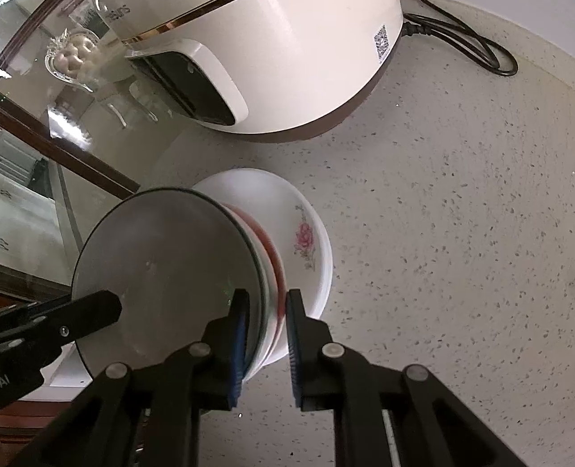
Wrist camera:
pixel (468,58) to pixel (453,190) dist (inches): 7.6
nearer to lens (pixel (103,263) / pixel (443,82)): pixel (103,263)
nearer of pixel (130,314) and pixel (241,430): pixel (130,314)
